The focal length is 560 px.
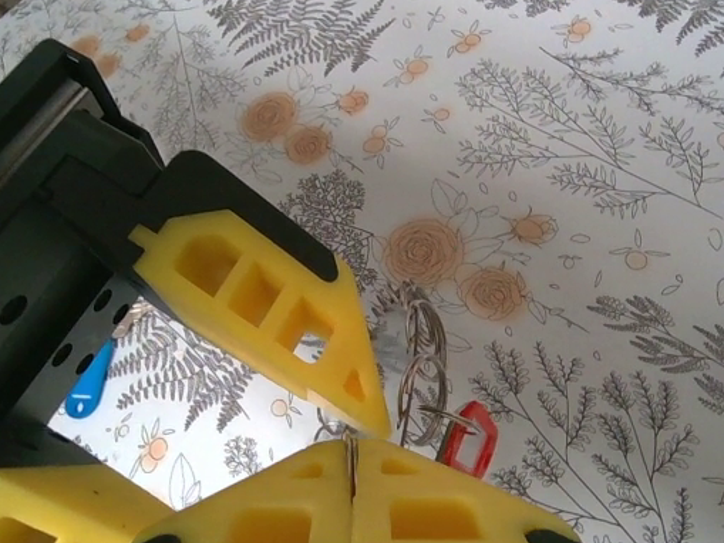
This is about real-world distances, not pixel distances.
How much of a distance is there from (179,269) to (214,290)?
0.015 metres

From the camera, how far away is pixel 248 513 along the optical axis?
2.78 inches

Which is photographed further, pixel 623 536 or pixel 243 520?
pixel 623 536

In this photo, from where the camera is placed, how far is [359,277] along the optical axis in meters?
0.288

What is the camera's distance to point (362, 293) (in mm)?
283

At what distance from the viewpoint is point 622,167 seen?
0.275 metres

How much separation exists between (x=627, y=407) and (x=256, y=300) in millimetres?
179

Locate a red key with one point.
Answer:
[465, 439]

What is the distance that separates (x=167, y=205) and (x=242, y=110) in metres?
0.282

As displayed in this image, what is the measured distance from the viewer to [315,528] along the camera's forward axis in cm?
6.6

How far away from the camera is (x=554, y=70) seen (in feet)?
1.020

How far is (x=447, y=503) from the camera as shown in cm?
7.2

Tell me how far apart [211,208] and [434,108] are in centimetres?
24.1

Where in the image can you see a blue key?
[91, 383]

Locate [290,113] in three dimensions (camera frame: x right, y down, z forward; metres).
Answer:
(-0.046, -0.102, 0.353)

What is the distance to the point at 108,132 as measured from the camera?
104 mm

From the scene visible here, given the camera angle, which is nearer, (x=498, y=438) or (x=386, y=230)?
(x=498, y=438)

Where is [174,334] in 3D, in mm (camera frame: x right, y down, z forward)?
(-103, 35, 302)
